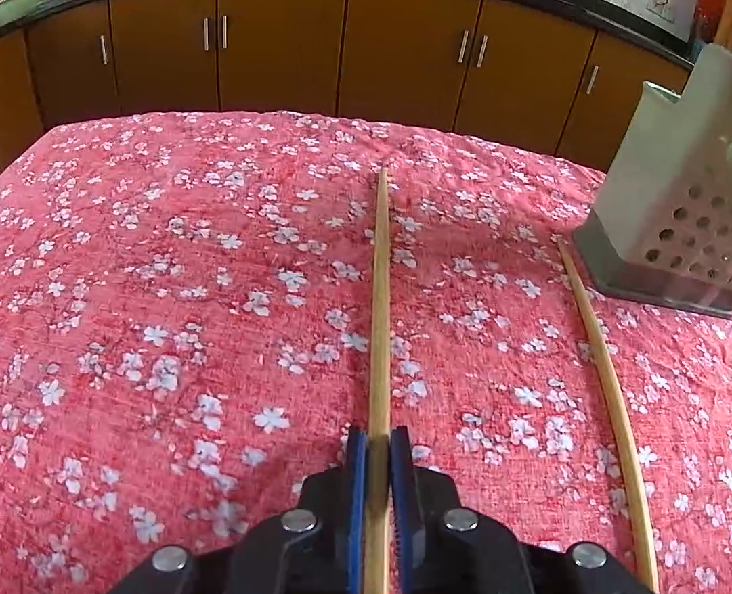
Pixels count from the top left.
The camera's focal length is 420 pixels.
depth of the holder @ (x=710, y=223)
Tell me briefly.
The camera is separated from the holder @ (x=710, y=223) by 6.1 inches.
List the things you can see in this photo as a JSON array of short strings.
["gripper", "two wooden sticks", "floral cloth", "container with holes", "cabinets"]
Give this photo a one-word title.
Chopsticks
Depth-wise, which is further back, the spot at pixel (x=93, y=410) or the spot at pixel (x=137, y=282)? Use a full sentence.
Between the spot at pixel (x=137, y=282) and the spot at pixel (x=93, y=410), the one that lies farther from the camera is the spot at pixel (x=137, y=282).
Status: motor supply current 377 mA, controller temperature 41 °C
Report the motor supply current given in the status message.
377 mA
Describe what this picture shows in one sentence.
A gripper holds a thin wooden stick over a pinkish-red cloth with white flowers, with a similar stick and a pale container with holes to the right and brown cabinets behind.
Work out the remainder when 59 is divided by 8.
The remainder is 3
